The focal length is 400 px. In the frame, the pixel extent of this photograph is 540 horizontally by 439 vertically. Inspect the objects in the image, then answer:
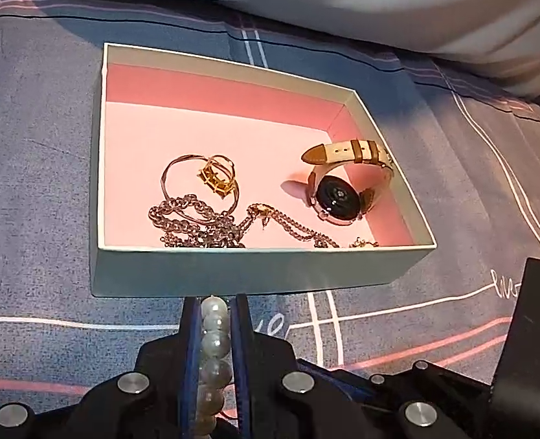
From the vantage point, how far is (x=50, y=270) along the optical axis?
17.5cm

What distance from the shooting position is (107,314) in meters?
0.177

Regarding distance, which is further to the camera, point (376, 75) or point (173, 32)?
point (376, 75)

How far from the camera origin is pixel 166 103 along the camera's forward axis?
273 millimetres

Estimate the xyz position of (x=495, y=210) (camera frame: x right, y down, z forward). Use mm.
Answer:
(239, -8, 371)

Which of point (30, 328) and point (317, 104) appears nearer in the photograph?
point (30, 328)

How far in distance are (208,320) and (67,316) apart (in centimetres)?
9.5

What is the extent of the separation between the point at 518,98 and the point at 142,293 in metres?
0.785

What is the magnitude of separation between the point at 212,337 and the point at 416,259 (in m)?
0.174

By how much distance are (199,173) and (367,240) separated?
5.10 inches

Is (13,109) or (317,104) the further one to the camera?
(317,104)

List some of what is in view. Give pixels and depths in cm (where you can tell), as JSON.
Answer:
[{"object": "box", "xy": [250, 271], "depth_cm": 19.2}, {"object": "chains", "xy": [199, 223]}]

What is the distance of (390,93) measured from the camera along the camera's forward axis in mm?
421

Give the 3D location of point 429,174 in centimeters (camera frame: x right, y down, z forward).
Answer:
(15.5, -4.2, 36.1)

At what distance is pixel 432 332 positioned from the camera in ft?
0.835

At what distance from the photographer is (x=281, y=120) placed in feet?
1.047

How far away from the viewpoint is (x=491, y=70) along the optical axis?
0.568 meters

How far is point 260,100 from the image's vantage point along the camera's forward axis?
29.6cm
